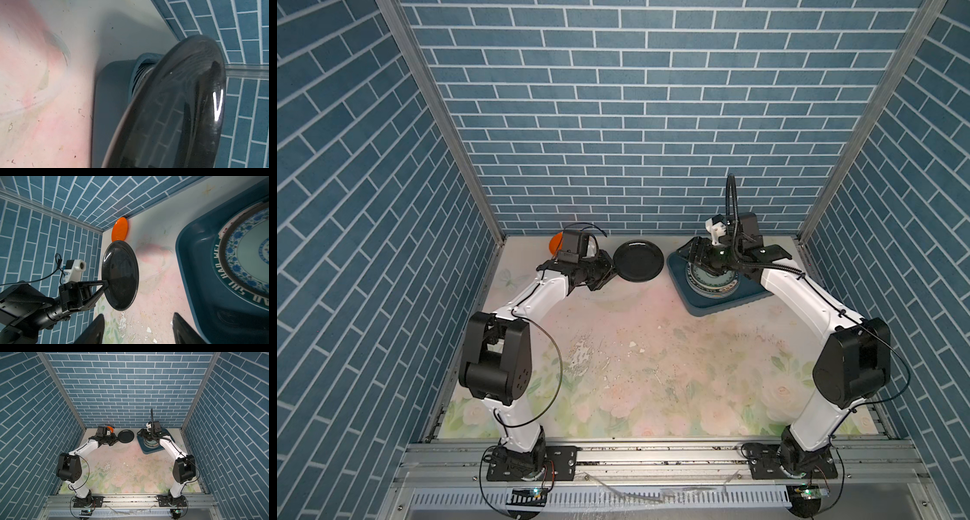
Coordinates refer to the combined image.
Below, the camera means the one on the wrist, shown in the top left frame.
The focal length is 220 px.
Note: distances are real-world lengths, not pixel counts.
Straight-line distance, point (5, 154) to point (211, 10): 0.483 meters.
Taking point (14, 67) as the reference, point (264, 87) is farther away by 0.549 meters.
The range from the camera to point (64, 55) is 0.276 meters.
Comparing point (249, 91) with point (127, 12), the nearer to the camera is point (127, 12).
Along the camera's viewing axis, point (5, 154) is 0.211 meters out.
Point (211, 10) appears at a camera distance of 0.530 meters.
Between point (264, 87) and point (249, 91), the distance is 0.039 meters.
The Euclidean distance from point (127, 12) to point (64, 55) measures 0.164 meters.
